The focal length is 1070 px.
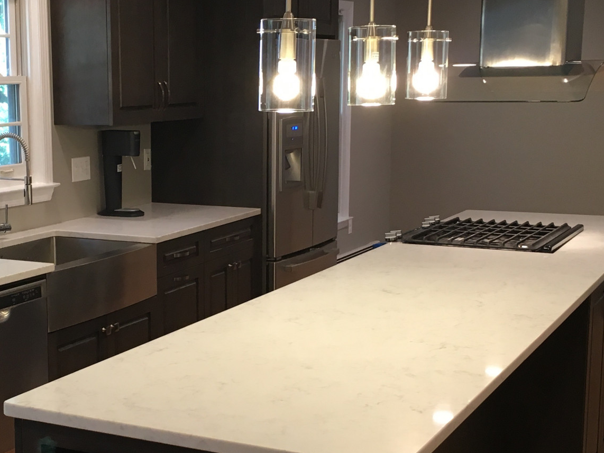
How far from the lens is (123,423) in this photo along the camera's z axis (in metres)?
2.00

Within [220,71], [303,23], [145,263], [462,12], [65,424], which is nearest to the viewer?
[65,424]

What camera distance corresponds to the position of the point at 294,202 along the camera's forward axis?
5.90 meters

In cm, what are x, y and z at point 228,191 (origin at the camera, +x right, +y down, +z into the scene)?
(-39, -19, 571)

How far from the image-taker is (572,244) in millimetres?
4553

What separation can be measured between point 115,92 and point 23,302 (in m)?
1.53

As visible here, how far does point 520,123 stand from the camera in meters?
8.92

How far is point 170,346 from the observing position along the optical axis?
262 centimetres

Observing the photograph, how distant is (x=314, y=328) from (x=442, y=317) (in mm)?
400

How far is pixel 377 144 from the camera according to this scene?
30.0ft

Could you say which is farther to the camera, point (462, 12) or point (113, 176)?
point (462, 12)

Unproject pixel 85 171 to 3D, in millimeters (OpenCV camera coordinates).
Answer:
(-1056, -269, 5176)

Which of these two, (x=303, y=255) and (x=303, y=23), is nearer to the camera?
(x=303, y=23)

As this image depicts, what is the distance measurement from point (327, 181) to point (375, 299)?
3047mm

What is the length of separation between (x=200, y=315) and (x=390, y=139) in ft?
15.3

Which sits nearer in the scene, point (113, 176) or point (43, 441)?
point (43, 441)

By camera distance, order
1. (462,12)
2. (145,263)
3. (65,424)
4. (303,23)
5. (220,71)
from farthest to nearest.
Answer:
(462,12)
(220,71)
(145,263)
(303,23)
(65,424)

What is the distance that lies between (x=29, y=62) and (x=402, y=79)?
545cm

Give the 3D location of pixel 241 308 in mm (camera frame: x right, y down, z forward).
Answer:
(-178, 240, 3139)

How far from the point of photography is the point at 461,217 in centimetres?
539

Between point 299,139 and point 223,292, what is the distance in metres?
1.03

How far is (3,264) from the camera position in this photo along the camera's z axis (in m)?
3.78

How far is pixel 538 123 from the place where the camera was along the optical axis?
885 cm
